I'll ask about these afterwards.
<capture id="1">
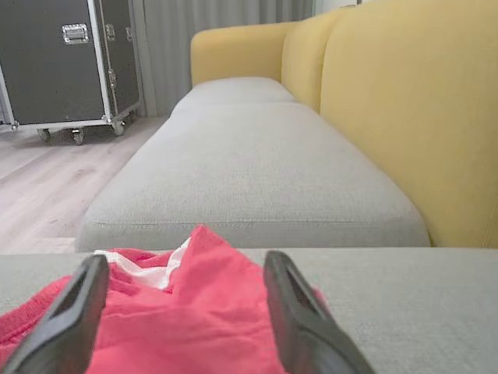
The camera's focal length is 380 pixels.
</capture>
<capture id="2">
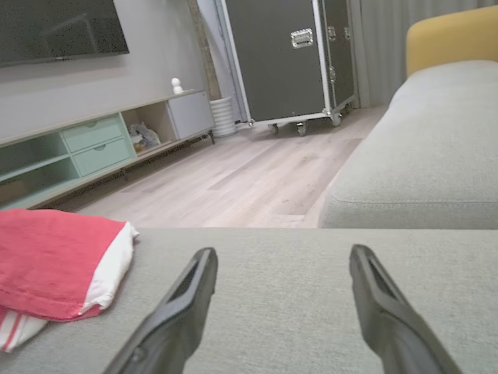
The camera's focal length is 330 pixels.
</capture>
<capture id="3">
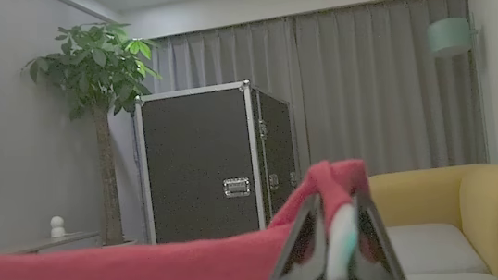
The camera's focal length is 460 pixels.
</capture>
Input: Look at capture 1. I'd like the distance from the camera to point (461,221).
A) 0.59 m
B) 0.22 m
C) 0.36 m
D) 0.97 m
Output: A
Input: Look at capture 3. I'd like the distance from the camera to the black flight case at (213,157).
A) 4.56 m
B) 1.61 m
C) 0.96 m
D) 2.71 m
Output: D
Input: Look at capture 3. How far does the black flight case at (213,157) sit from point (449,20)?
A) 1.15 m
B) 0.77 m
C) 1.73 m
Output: C
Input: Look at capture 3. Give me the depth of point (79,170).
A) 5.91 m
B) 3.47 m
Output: B
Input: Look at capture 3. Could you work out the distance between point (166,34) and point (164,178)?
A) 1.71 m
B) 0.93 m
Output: A
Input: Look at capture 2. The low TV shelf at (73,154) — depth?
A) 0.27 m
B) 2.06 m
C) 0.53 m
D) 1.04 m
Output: B
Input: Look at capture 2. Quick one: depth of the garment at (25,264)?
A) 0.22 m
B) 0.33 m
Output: B
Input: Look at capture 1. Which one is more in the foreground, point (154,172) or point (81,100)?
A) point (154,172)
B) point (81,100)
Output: A
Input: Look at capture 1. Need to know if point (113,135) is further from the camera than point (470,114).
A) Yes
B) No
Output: A
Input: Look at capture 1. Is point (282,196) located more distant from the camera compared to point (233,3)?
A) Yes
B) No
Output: B
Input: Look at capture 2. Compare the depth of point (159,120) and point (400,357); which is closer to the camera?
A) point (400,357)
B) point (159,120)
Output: A
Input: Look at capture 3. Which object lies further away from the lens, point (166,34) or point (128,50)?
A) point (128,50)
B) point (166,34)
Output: B
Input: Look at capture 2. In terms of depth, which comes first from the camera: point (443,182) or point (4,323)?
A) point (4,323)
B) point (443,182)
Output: A
